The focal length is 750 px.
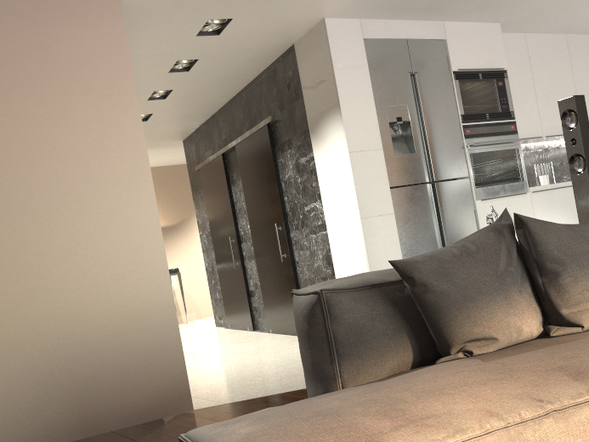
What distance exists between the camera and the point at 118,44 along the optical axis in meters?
4.40

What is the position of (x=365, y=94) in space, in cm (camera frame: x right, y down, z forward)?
(55, -98, 580)

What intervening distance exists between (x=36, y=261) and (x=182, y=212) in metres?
8.01

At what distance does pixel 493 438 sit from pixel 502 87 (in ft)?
18.3

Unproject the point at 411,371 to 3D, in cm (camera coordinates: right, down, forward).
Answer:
(33, 43, 210)

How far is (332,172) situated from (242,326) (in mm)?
3306

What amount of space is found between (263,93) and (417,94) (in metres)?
1.62

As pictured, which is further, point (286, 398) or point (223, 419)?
point (286, 398)

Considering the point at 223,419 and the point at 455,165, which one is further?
the point at 455,165

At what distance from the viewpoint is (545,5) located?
20.8 feet

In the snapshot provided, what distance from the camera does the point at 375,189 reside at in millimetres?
5742

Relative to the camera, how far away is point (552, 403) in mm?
1548

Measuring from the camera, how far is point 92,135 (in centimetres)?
430

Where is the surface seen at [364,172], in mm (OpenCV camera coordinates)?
(536, -373, 5709)

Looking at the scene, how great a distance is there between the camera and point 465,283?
2111 millimetres

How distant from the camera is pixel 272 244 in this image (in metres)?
7.36

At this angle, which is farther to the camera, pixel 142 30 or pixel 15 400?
pixel 142 30

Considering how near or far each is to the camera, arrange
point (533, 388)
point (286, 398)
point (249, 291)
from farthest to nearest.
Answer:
1. point (249, 291)
2. point (286, 398)
3. point (533, 388)

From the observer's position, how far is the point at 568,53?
7.50 metres

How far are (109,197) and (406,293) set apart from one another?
2.50m

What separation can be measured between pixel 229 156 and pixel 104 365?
440 cm

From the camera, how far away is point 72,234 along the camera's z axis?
13.8ft

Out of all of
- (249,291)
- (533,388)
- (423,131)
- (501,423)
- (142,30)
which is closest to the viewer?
(501,423)
